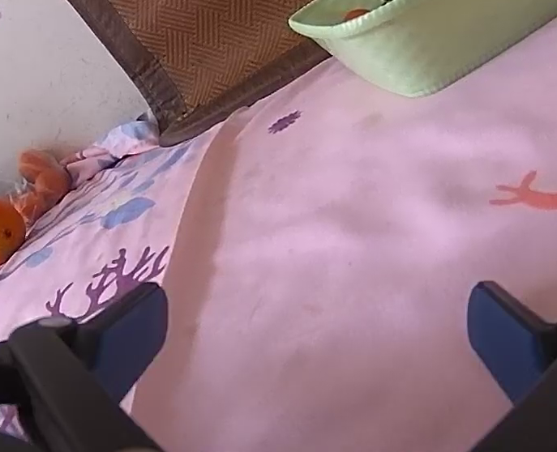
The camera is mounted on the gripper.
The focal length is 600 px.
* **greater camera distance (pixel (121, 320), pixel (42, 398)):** Pixel (121, 320).
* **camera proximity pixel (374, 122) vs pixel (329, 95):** Pixel (374, 122).
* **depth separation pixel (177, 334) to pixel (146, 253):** 9.4 centimeters.
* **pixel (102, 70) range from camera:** 62.2 centimeters.
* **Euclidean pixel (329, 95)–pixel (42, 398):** 34.5 centimeters.
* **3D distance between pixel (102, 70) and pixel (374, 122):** 41.4 centimeters.
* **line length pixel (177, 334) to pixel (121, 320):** 13.4 centimeters.
